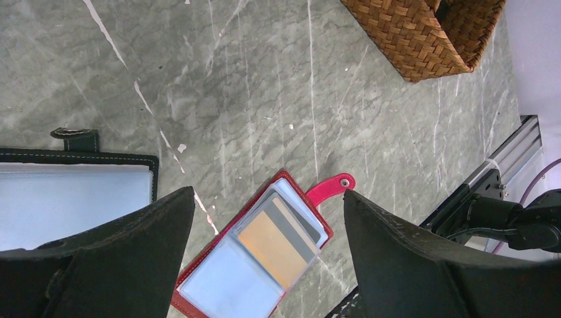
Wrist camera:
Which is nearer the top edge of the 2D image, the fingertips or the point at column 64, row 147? the point at column 64, row 147
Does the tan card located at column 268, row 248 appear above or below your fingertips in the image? below
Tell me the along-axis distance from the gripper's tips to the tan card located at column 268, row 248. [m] 0.030 m
